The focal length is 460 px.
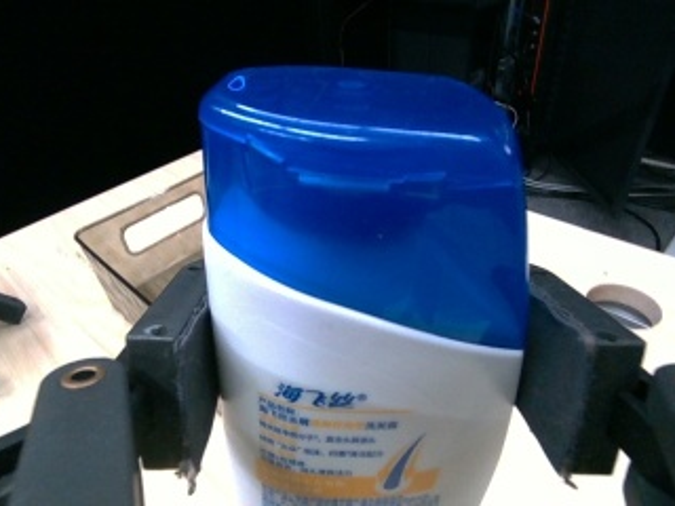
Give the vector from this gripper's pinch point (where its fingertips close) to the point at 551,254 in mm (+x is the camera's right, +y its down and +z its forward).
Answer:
(183, -6, 297)

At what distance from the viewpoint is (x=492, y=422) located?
3.24 inches

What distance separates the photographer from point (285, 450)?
0.256ft

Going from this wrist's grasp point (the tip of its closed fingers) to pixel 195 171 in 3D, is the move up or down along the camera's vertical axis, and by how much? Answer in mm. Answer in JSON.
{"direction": "up", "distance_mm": 114}

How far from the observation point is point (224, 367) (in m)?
0.081

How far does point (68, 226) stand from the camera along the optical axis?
515 mm

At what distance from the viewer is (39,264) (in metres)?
0.460

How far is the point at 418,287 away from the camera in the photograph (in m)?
0.067

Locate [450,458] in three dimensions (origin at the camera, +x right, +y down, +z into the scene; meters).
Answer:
(0.020, 0.036, 0.080)

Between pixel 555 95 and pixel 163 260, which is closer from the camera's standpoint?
pixel 163 260

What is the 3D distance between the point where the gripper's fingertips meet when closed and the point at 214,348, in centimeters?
4.1

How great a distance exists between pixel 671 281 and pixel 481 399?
37.8 centimetres

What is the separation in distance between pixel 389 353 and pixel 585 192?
5.797ft

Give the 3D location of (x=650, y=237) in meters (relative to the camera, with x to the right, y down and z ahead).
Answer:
(0.945, -0.048, 1.424)

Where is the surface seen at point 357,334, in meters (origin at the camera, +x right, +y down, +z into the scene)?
(0.003, 0.012, 0.068)

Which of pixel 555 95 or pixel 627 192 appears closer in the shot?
pixel 627 192

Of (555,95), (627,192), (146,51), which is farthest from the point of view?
(555,95)

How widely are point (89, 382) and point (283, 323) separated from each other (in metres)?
0.028

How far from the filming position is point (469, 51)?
121.9 cm

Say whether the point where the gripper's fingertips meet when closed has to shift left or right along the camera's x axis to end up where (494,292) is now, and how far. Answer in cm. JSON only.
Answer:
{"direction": "right", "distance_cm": 2.0}

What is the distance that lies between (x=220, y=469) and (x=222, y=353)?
231 mm

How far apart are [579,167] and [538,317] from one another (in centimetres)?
161.4

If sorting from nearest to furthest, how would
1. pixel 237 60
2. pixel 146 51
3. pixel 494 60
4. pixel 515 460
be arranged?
pixel 515 460
pixel 146 51
pixel 237 60
pixel 494 60

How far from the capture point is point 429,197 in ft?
0.205

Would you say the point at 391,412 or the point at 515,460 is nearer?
the point at 391,412

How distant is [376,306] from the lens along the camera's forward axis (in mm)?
68
